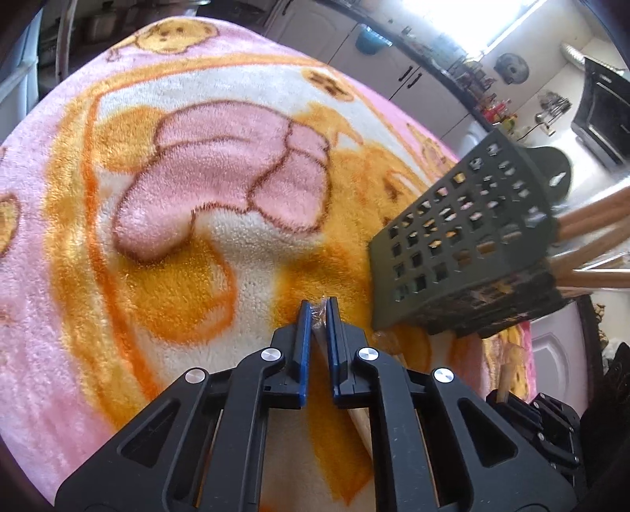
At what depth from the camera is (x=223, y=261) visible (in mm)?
111

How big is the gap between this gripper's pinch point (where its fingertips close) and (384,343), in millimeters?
48

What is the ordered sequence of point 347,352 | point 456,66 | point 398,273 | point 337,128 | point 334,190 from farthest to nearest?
point 456,66
point 337,128
point 334,190
point 398,273
point 347,352

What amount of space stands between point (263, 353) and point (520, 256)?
10.6 centimetres

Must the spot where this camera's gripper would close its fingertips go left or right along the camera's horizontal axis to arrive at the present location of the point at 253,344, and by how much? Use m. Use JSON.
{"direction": "left", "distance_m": 0.027}

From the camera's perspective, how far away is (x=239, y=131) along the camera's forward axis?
159mm

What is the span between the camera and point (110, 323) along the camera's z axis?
0.236 ft

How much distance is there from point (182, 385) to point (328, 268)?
0.102 metres

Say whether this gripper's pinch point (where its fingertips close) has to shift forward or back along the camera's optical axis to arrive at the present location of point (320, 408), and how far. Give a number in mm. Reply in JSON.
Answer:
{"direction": "back", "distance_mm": 29}

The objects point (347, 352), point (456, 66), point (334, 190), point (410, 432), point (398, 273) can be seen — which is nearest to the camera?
point (410, 432)

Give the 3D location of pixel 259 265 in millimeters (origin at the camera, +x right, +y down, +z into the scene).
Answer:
(-28, 7, 120)

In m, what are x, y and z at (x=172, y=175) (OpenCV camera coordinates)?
(-0.080, -0.043, 0.116)

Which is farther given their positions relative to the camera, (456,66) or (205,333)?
(456,66)

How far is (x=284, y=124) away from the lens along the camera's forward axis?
7.44 inches

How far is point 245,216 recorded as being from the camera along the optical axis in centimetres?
12.8

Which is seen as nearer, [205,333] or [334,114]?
[205,333]

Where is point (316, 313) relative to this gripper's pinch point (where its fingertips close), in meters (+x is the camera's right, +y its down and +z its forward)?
(0.001, -0.002, -0.007)

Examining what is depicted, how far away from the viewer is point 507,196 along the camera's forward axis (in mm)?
81

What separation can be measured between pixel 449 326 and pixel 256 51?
412mm

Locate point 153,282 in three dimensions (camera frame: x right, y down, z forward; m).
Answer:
(-0.071, 0.014, 0.090)

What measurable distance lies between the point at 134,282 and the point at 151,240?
0.022m

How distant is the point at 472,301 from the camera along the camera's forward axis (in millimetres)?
110

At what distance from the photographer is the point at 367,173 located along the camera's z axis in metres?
0.215

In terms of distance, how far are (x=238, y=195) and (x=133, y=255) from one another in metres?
0.069

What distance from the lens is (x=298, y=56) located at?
32.1 centimetres

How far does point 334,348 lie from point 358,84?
0.476 m

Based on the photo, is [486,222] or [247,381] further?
[486,222]
